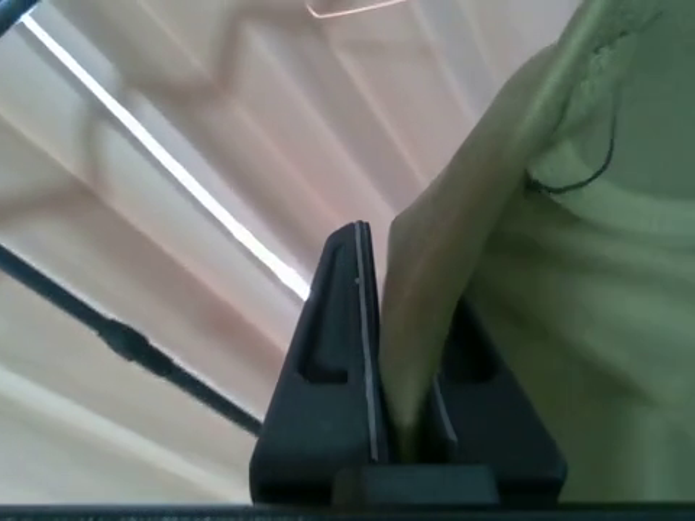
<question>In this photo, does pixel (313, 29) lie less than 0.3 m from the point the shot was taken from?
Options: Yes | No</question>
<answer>No</answer>
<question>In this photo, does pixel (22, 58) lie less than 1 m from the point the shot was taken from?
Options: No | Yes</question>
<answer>Yes</answer>
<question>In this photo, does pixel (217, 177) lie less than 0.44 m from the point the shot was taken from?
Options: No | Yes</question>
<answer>No</answer>
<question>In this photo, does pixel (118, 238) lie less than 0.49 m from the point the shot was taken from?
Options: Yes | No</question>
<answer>No</answer>
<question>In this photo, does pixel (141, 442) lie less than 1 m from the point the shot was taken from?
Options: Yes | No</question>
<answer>Yes</answer>
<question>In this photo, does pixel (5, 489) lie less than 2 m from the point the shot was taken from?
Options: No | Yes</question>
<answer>Yes</answer>
